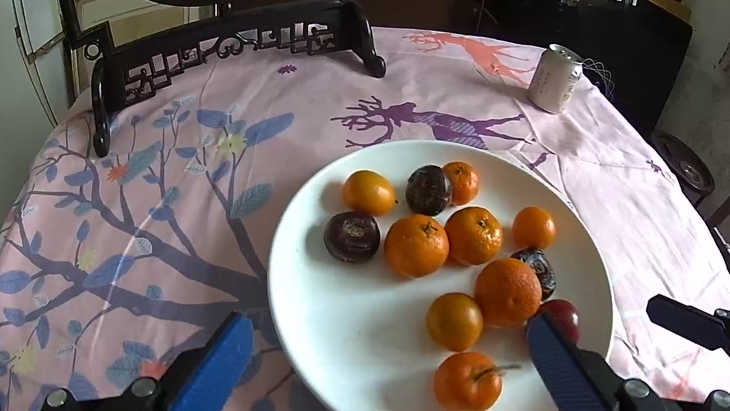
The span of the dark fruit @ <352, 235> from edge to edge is 4.0 cm.
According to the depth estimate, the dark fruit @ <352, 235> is 24.8 cm from the camera.
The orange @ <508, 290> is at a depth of 20.9 cm.
